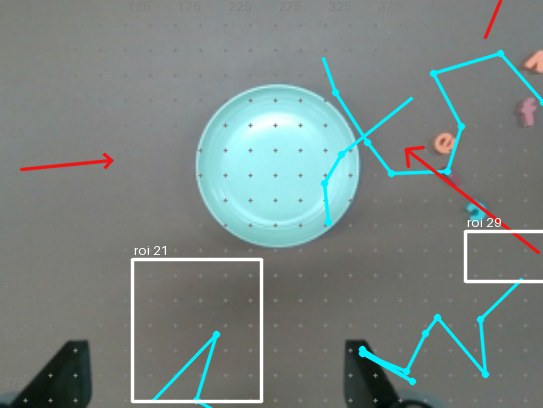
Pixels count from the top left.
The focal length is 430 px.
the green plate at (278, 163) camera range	53.8 cm
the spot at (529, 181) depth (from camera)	55.5 cm
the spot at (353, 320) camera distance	58.3 cm
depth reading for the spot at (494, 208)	56.0 cm
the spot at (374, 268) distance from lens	57.1 cm
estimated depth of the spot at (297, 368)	59.4 cm
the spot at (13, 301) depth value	57.2 cm
